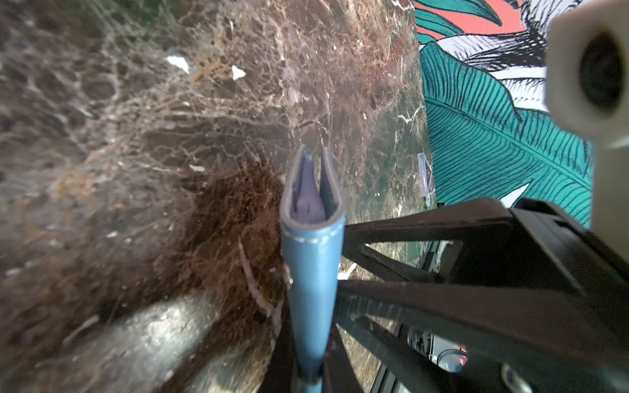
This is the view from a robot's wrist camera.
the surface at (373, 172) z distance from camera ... 22.8 centimetres
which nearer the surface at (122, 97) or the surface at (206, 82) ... the surface at (122, 97)
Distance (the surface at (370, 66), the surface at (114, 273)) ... 26.0 centimetres
